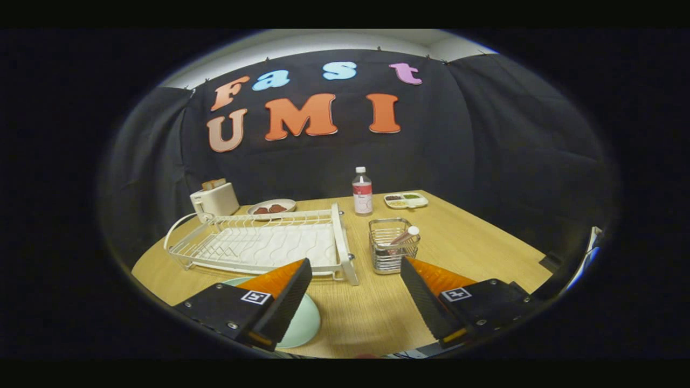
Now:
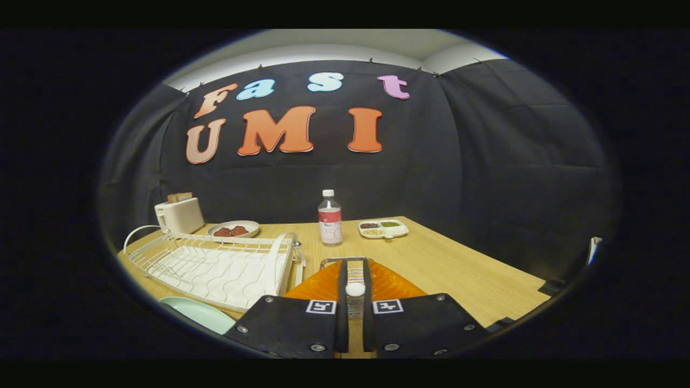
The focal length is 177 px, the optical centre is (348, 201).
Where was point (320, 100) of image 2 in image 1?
[338, 87]
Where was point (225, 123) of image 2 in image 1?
[246, 112]
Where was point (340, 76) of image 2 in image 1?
[353, 65]
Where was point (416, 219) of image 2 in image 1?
[434, 192]
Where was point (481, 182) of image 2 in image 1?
[491, 160]
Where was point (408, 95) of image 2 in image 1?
[421, 81]
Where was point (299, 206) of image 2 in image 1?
[328, 184]
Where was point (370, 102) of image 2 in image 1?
[386, 88]
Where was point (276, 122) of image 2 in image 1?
[299, 108]
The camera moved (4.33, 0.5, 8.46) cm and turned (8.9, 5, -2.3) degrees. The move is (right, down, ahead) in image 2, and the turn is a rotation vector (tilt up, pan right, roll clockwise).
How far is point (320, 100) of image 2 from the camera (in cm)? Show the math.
Same point in image 1: (338, 87)
Lens distortion: too large to triangulate
Depth by eye ≈ 64.4 cm
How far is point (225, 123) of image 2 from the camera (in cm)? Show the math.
Same point in image 1: (246, 112)
Lens distortion: too large to triangulate
Depth by eye ≈ 60.5 cm
